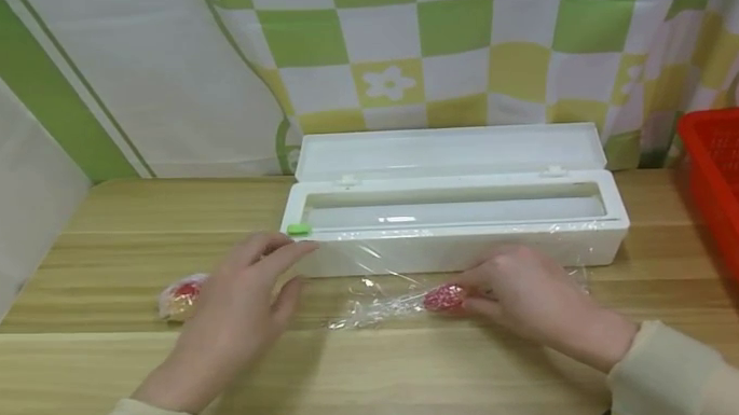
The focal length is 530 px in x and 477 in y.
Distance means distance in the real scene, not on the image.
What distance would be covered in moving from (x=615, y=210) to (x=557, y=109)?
0.148 m

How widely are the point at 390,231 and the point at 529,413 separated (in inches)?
8.74

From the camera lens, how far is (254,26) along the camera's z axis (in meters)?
0.519

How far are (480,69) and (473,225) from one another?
0.200m

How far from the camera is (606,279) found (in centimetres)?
52.9

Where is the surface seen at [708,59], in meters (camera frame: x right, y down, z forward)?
(0.356, -0.175, 0.511)

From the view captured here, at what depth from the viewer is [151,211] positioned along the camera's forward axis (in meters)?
0.702

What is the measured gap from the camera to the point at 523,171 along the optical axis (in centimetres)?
54.7

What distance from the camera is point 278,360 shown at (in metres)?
0.513

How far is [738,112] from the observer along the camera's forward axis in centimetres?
52.7

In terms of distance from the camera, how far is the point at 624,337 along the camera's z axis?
0.370m

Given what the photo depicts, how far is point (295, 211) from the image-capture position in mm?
554

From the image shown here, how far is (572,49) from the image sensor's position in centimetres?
51.1

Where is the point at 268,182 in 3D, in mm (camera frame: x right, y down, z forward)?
(-129, -36, 720)

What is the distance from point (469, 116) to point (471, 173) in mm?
113

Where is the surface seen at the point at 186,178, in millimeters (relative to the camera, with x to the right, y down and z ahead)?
(-233, -41, 739)
